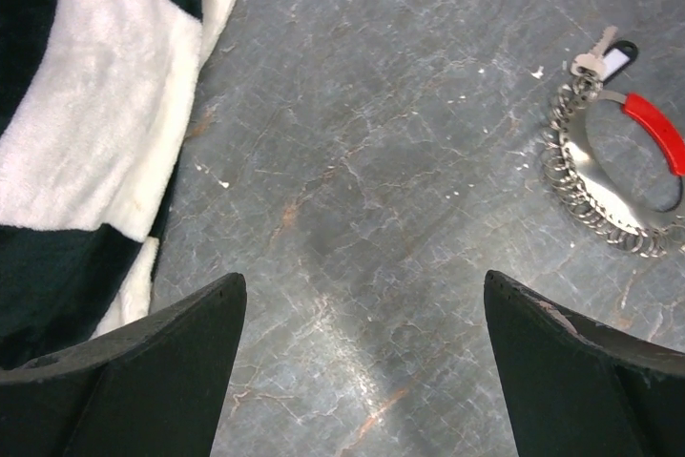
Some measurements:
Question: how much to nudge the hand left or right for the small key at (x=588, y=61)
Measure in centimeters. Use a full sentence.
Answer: The TCP must translate sideways to align with the small key at (x=588, y=61), by 18.1 cm right.

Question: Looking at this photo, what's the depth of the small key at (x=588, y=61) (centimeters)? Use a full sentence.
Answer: The small key at (x=588, y=61) lies at roughly 33.0 cm from the camera.

